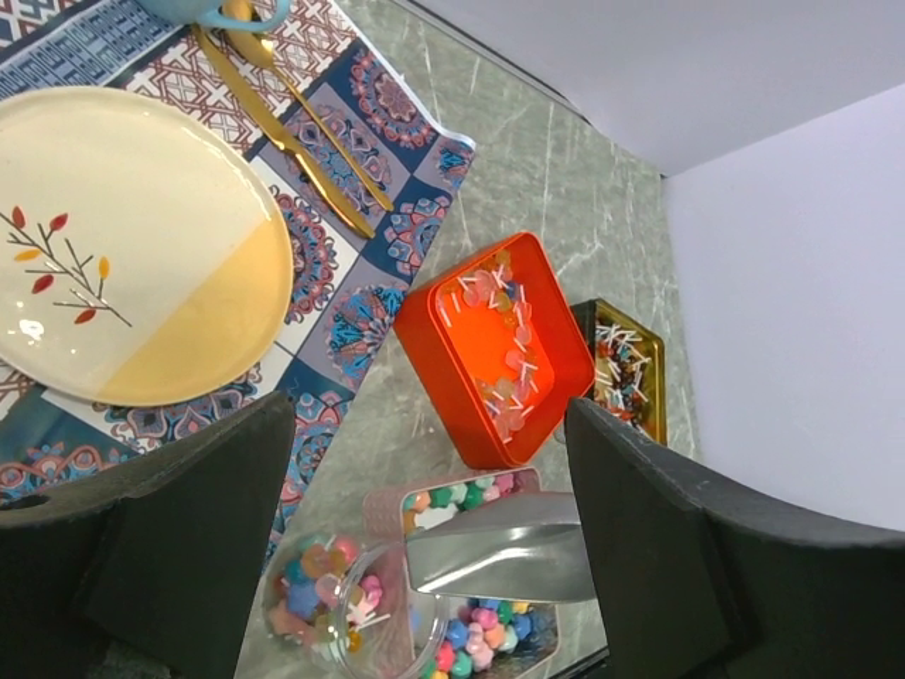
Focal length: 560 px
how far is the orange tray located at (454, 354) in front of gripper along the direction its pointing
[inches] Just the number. 8.3
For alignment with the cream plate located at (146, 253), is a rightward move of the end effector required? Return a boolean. false
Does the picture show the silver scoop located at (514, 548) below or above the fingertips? below
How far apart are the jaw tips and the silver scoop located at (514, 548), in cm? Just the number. 23.2
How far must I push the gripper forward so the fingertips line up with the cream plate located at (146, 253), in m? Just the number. 0.190
